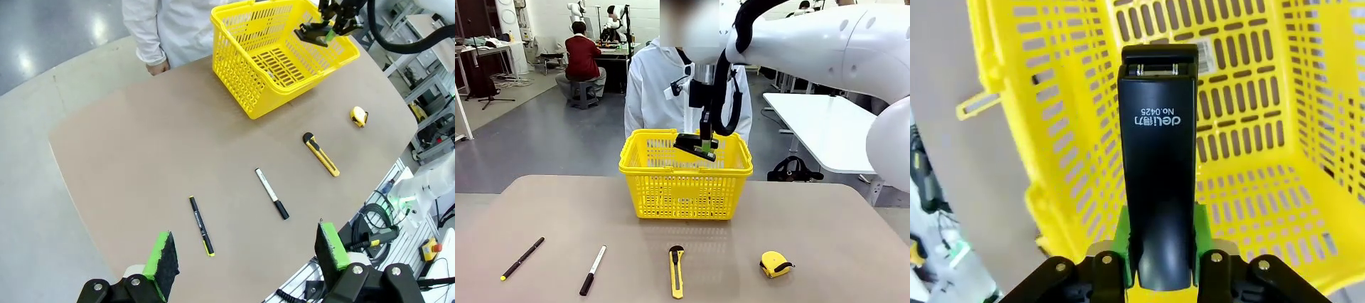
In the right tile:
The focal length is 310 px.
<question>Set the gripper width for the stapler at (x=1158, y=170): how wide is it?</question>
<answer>2.5 centimeters</answer>
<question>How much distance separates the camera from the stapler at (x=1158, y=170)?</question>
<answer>10.6 centimeters</answer>
